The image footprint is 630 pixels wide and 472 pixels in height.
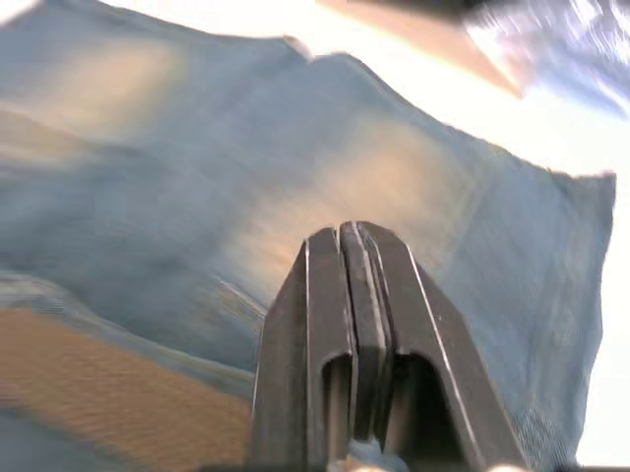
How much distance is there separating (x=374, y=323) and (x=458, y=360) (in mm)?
14

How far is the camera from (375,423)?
0.215 ft

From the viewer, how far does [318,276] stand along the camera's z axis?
0.070 metres

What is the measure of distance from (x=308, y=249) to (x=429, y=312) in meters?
0.027

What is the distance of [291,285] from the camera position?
0.072m

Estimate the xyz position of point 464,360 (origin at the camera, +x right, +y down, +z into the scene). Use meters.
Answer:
(0.023, 0.020, 0.059)

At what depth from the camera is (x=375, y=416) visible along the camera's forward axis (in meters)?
0.064

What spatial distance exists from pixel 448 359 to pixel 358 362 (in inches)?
0.53

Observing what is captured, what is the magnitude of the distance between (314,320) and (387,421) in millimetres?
22

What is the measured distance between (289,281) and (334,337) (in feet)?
0.058

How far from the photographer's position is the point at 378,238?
0.080 metres

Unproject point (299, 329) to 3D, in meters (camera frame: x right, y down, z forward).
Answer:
(-0.002, 0.016, 0.062)

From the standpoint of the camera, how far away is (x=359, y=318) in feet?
0.202

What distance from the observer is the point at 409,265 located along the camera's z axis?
73 mm

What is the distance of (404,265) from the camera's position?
7.2cm

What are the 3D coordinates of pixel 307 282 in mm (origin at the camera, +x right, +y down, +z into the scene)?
(-1, 9, 70)

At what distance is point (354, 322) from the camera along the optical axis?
0.061m
